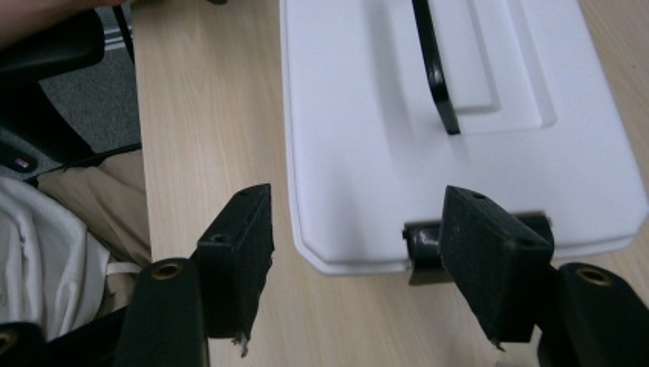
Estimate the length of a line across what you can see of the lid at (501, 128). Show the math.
Actual size ≈ 17.8 cm
Edges: (287, 139), (621, 122)
Size in the image = √((621 - 287)² + (139 - 122)²) = 334 px
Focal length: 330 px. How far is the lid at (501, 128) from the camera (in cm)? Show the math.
Depth = focal length · actual size / size in the image = 330 · 17.8 / 334 = 17.6 cm
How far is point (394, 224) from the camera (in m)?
0.163
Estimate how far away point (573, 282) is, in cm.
6.3
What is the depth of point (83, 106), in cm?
112.0
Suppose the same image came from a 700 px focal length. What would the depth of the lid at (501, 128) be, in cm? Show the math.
Depth = focal length · actual size / size in the image = 700 · 17.8 / 334 = 37.3 cm
